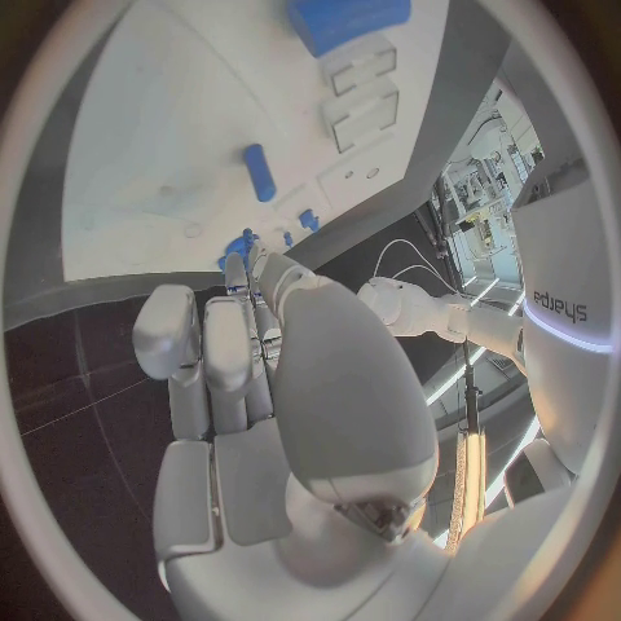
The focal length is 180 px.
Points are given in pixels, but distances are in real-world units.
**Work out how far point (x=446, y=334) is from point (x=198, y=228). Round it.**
Somewhere around 60 cm.

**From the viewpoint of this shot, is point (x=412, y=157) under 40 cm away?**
yes

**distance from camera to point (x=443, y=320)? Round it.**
Looks like 40 cm.

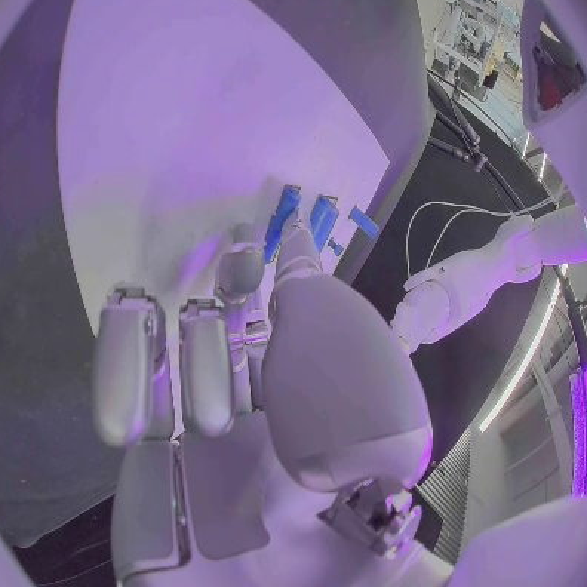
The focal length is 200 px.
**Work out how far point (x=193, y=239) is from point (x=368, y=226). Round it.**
Somewhere around 22 cm.

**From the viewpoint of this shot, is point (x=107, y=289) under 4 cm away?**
no

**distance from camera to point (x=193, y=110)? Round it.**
Looks like 6 cm.

